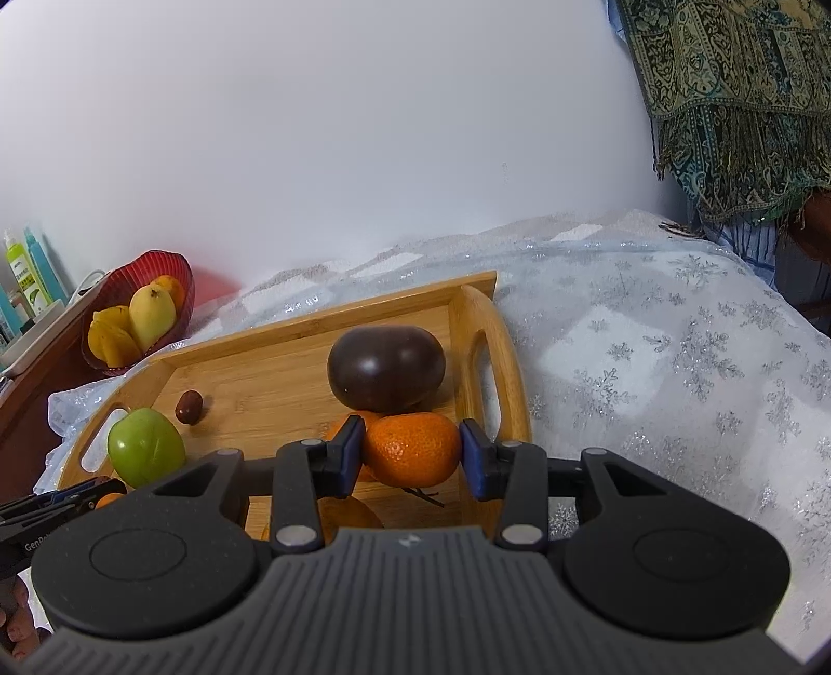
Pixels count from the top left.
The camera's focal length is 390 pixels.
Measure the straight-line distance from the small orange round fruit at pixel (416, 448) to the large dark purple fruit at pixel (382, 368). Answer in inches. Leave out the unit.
3.2
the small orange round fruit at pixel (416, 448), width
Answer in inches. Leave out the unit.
1.2
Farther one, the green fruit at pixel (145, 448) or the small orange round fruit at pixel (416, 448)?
green fruit
